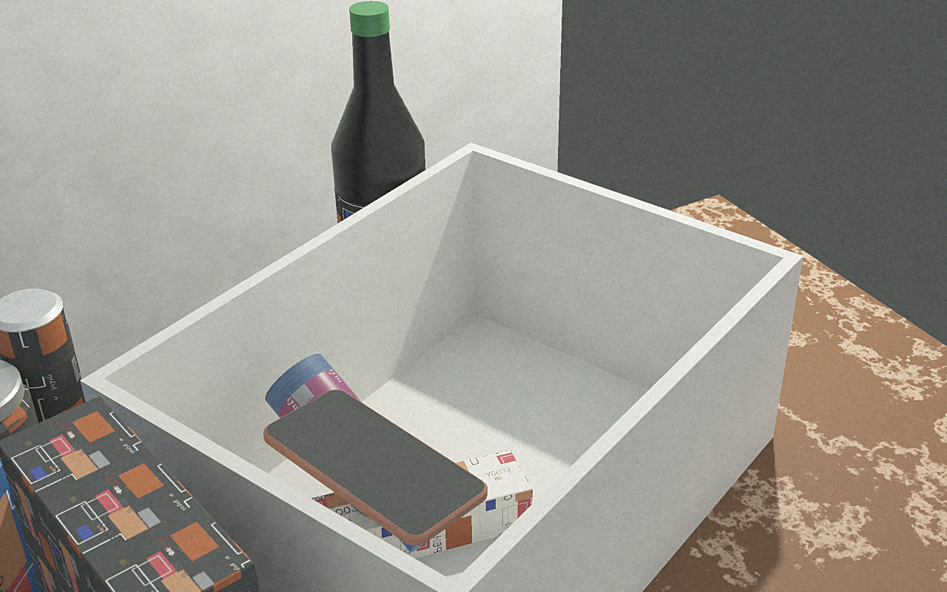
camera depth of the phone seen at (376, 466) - 0.75m.
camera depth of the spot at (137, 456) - 0.63m.
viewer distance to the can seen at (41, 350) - 0.88m.
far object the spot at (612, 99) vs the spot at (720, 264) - The spot at (612, 99).
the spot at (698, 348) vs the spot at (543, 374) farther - The spot at (543, 374).
